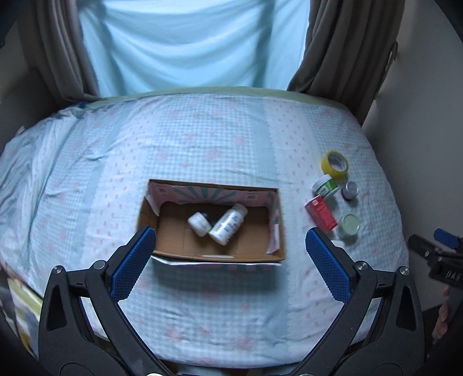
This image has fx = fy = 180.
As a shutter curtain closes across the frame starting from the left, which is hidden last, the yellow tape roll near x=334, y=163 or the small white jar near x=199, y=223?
the yellow tape roll
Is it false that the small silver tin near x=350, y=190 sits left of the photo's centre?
yes
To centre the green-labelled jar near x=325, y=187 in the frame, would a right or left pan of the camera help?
right
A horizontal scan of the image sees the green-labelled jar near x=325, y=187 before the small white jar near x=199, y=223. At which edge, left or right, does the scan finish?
left
